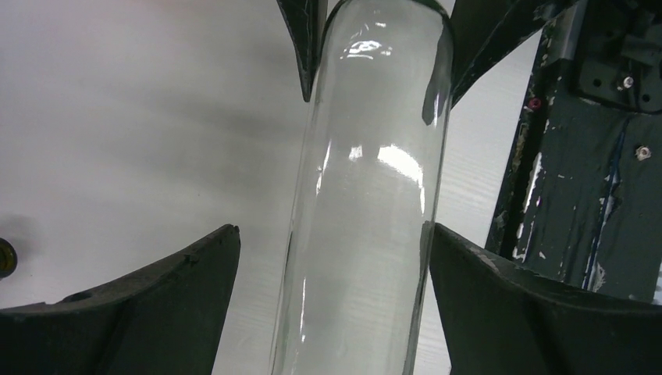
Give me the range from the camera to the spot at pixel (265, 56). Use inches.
9.8 inches
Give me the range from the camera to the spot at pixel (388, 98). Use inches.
4.8 inches
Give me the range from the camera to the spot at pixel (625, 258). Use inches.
10.0 inches
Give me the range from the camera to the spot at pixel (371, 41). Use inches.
4.9 inches
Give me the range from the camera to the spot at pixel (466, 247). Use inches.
4.3 inches
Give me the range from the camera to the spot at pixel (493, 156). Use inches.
10.1 inches
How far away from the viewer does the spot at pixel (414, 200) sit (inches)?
4.9 inches
